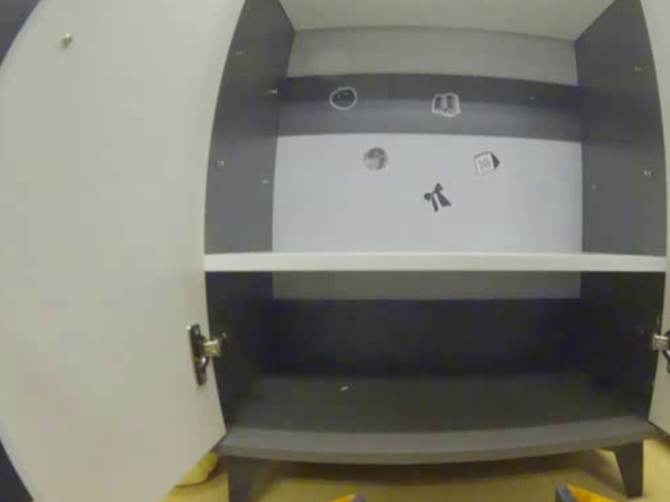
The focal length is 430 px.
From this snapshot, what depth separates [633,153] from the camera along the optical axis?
428 millimetres

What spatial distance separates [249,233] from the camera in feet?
1.951

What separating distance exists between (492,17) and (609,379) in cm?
67.6

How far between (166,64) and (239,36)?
7.91 inches

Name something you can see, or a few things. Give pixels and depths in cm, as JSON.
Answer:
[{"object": "grey cabinet", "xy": [436, 198], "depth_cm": 66.4}]

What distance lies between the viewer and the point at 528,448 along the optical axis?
34.9 centimetres

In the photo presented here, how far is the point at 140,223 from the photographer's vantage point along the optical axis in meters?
0.305

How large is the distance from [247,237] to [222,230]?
9.4 cm

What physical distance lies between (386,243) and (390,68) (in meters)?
0.345

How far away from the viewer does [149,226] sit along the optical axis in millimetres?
317

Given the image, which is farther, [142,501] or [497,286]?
[497,286]

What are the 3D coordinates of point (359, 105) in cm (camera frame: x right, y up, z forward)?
(2.8, 27.7, 68.0)

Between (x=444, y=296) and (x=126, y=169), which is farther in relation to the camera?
(x=444, y=296)

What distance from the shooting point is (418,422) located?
17.01 inches

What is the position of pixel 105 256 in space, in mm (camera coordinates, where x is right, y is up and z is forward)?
(-161, -1, 263)

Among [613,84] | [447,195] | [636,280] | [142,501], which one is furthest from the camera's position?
[447,195]

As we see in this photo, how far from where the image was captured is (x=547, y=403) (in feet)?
1.455

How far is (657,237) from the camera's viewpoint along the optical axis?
1.216 feet
